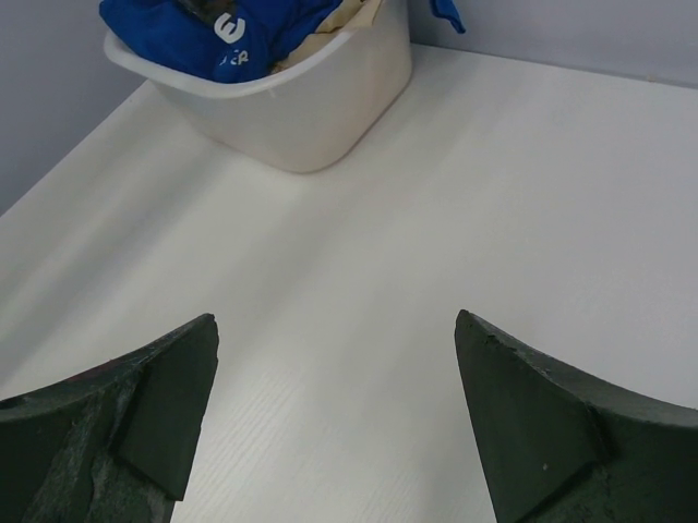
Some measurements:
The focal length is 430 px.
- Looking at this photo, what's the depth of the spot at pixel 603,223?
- ~371 millimeters
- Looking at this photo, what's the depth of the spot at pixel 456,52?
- ~542 millimeters
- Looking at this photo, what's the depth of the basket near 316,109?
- ~417 millimeters
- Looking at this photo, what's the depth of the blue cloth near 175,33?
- ~477 millimeters
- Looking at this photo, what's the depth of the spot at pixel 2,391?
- ~472 millimeters
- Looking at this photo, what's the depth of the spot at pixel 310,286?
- ~425 millimeters
